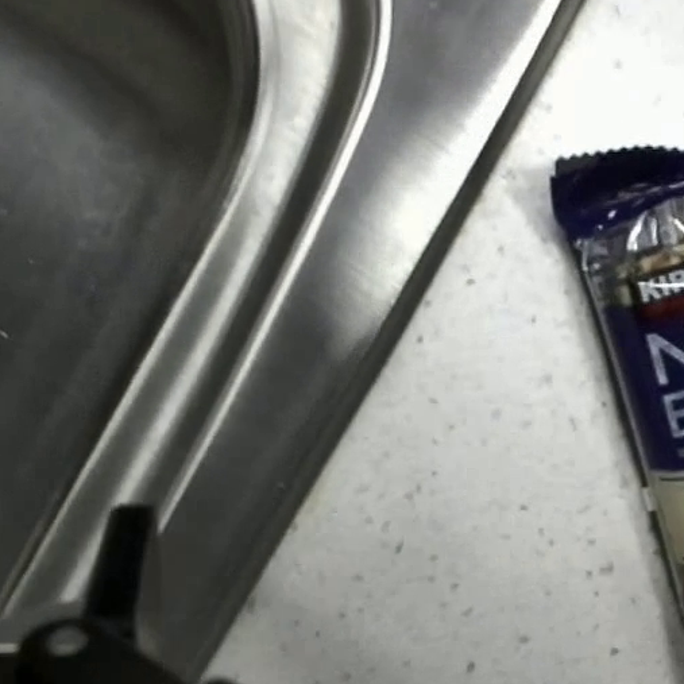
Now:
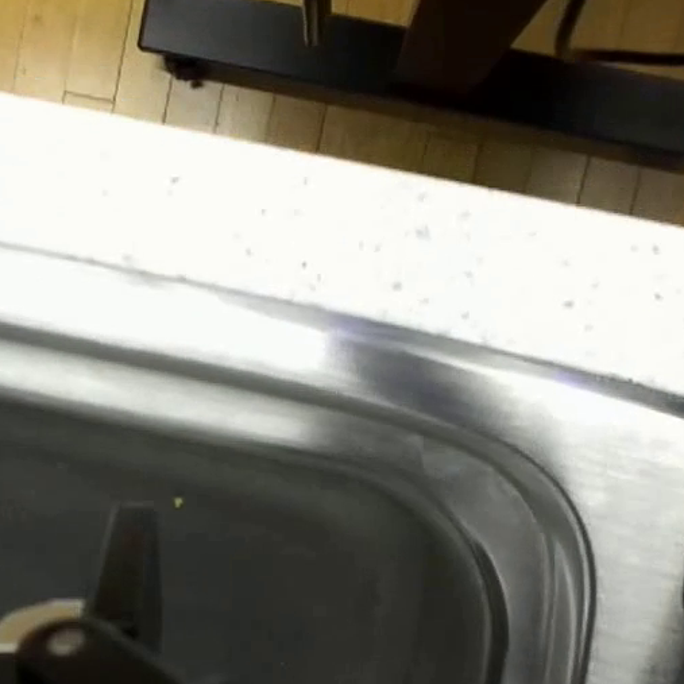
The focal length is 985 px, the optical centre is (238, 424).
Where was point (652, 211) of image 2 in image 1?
hidden
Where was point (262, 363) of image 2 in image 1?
out of view
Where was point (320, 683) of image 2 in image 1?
[65, 295]
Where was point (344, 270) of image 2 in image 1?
out of view
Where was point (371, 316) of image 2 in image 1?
out of view
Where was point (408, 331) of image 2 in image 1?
out of view
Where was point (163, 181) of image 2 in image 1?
out of view
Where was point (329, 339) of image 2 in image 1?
out of view
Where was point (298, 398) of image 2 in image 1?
out of view
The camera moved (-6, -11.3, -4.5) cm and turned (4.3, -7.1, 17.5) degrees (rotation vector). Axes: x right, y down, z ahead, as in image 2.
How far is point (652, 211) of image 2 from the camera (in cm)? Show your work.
Same point in image 1: hidden, so can't triangulate
Estimated depth ≈ 107.0 cm
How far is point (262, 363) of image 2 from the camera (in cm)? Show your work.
Same point in image 1: out of view, so can't triangulate
Estimated depth ≈ 26.4 cm
